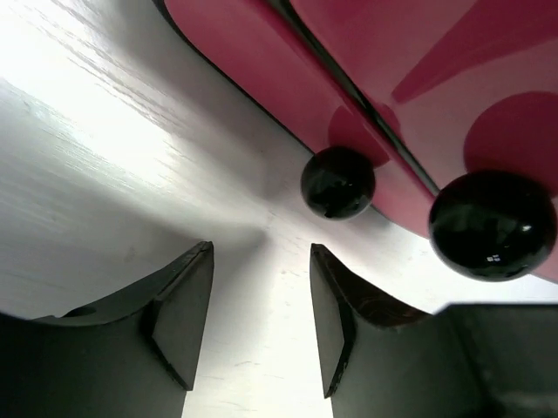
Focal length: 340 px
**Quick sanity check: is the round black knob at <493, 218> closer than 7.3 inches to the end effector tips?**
yes

